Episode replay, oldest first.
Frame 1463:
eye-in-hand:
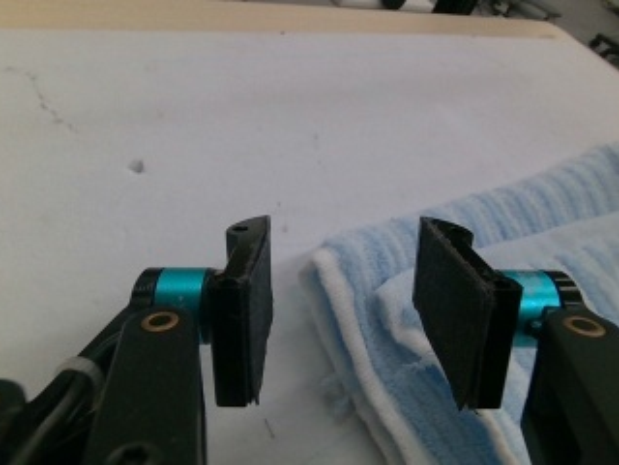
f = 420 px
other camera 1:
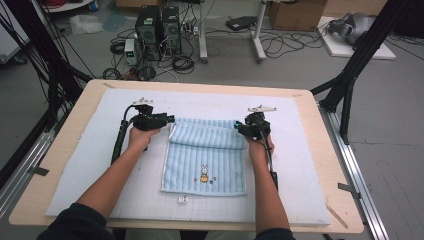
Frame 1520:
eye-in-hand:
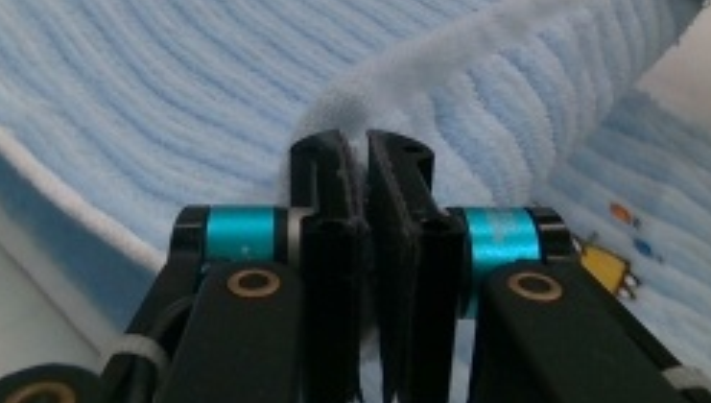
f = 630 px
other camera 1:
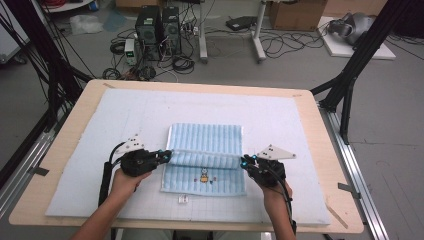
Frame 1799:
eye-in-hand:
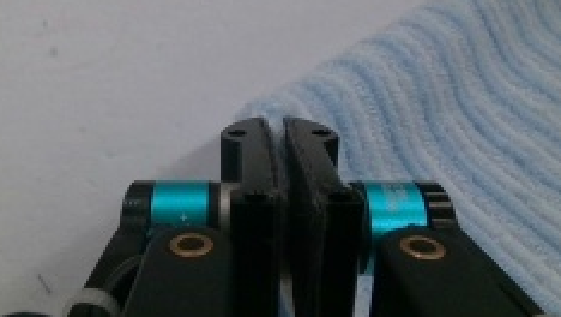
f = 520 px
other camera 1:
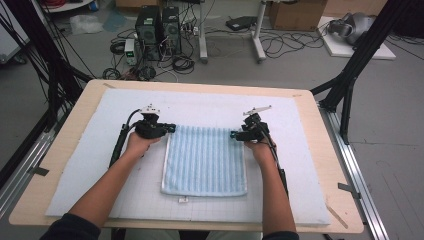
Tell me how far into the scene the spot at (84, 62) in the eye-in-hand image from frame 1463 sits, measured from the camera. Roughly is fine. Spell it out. eighteen centimetres
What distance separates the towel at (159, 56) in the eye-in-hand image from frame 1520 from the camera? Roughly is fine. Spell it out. twenty-one centimetres
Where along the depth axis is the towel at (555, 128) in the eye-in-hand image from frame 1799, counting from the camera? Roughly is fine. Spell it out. eighteen centimetres
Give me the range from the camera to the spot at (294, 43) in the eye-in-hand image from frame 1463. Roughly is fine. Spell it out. twenty-six centimetres
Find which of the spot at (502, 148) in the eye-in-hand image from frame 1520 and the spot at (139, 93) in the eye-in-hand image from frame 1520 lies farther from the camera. the spot at (139, 93) in the eye-in-hand image from frame 1520
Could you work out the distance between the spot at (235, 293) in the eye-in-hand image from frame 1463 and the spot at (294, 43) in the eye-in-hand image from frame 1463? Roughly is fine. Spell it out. twenty-two centimetres
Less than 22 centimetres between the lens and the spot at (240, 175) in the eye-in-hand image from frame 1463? yes
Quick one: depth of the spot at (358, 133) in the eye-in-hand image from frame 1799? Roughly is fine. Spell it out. fifteen centimetres
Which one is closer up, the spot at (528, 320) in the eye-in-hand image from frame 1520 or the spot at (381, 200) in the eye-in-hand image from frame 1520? the spot at (528, 320) in the eye-in-hand image from frame 1520
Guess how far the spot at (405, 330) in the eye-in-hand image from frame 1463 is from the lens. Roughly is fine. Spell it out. twelve centimetres
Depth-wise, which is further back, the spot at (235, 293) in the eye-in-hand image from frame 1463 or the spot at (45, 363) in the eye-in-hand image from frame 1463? the spot at (45, 363) in the eye-in-hand image from frame 1463
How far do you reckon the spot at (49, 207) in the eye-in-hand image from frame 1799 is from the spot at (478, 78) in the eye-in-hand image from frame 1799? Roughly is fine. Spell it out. fifteen centimetres
